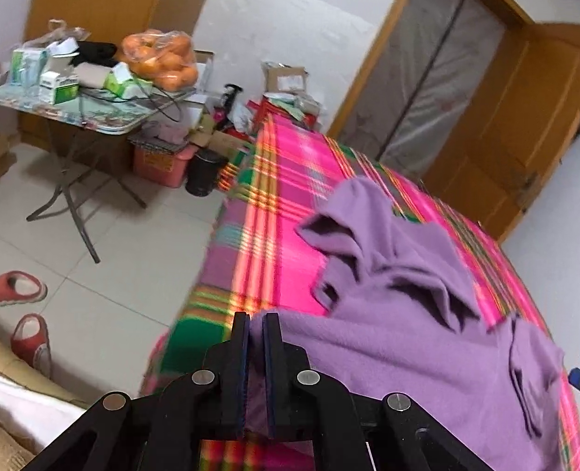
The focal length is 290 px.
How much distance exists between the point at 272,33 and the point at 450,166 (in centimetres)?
136.1

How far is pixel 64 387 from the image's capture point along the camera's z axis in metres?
0.526

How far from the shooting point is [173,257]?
106.6 centimetres

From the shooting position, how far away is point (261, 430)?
11.3 cm

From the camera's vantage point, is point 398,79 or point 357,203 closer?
point 357,203

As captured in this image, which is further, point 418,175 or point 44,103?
point 418,175

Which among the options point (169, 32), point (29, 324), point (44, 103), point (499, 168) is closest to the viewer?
point (44, 103)

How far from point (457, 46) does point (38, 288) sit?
260.4 centimetres

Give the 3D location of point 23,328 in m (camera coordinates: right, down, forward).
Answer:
(-0.782, 0.274, 0.547)

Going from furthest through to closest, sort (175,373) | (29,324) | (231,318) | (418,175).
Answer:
(418,175) > (29,324) > (231,318) > (175,373)

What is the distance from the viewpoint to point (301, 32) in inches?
51.14

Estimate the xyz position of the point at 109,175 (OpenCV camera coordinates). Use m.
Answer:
(-0.889, -0.309, 1.215)

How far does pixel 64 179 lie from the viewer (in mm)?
759

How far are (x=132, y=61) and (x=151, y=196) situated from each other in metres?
0.690

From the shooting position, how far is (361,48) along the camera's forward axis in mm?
1328

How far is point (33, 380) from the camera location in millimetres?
265

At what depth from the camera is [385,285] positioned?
22.4cm

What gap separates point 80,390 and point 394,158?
7.158 feet

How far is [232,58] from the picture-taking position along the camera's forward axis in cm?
140.2

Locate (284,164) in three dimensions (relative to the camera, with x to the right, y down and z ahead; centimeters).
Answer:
(-0.6, -9.4, 37.2)

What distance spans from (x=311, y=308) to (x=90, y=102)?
30.63 inches

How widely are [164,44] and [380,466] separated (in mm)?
1091

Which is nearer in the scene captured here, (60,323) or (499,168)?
(60,323)
